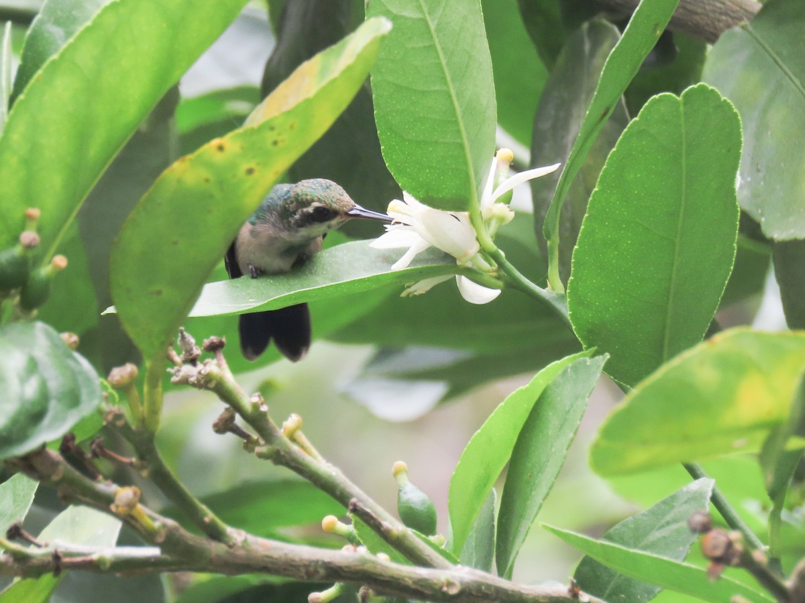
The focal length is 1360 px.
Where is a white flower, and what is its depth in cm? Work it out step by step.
Position in the image: (454, 229)
Edge pixels: (393, 269), (557, 163)
Size in the image = √((557 − 393)² + (269 − 163)²) = 195 px
Physical size ≈ 5.5 cm
Depth = focal length × physical size / size in the image = 1360 × 5.5 / 195 = 38.4 cm
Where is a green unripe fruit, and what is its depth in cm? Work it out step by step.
Position in the image: (414, 503)
Edge pixels: (394, 463), (429, 535)
Size in the image = √((429 − 394)² + (535 − 463)²) = 80 px
Physical size ≈ 2.1 cm
Depth = focal length × physical size / size in the image = 1360 × 2.1 / 80 = 35.7 cm
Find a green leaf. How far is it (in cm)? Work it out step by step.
Position in the image: (224, 190)
Edge pixels: (120, 316), (373, 19)
Size in the image = √((373 − 120)² + (316 − 19)²) = 390 px
Physical size ≈ 8.6 cm
Depth = focal length × physical size / size in the image = 1360 × 8.6 / 390 = 30.0 cm
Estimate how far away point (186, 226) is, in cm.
30.3
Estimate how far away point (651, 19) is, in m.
0.348
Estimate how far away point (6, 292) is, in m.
0.311
